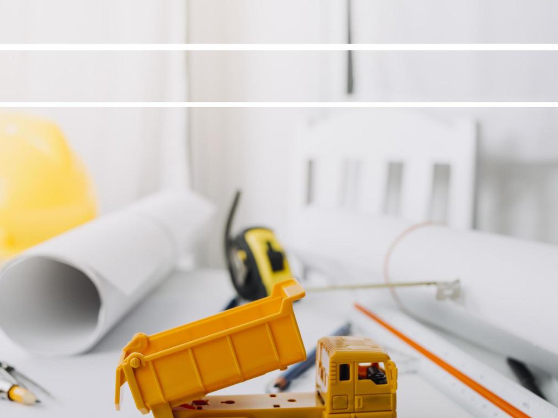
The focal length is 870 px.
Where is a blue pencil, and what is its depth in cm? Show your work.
Location: (304, 364)
Edges: (275, 389), (350, 324)
Span in pixels = √((350 − 275)² + (389 − 324)²) = 99 px
Actual span ≈ 7.1 cm
Distance = focal length × actual span ÷ span in pixels = 870 × 7.1 ÷ 99 = 62.4 cm
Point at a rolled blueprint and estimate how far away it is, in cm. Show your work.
Location: (95, 273)
Edges: (4, 330), (208, 203)
Span in pixels = √((208 − 4)² + (330 − 203)²) = 240 px
Actual span ≈ 20.4 cm
Distance = focal length × actual span ÷ span in pixels = 870 × 20.4 ÷ 240 = 74.0 cm
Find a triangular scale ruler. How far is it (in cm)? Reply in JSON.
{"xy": [480, 389], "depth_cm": 58.2}
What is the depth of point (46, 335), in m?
0.693
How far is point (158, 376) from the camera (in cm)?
50.5
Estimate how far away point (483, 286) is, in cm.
65.3
